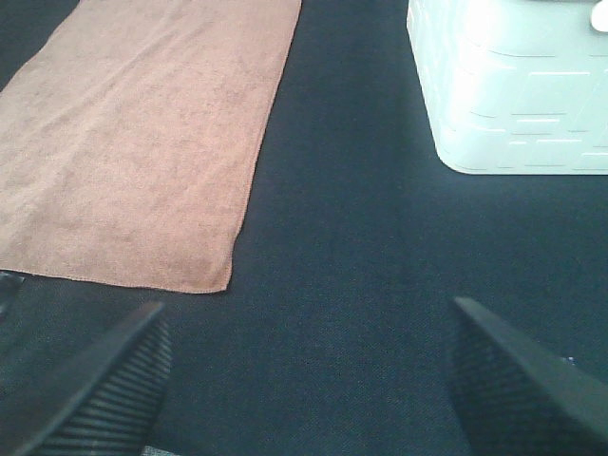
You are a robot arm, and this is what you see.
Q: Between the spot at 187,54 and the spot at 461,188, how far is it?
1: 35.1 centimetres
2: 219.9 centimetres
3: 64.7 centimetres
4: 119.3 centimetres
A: 1
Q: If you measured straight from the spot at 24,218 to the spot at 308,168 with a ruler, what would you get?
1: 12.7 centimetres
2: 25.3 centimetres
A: 2
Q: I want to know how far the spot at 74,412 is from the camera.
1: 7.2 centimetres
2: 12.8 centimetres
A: 1
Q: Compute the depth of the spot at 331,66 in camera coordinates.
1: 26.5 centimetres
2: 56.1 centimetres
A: 2
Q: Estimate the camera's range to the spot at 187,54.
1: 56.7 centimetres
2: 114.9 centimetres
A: 1
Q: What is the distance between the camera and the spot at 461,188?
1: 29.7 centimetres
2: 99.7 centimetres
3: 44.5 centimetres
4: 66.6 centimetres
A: 3
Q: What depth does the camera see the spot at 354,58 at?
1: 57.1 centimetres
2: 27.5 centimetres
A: 1
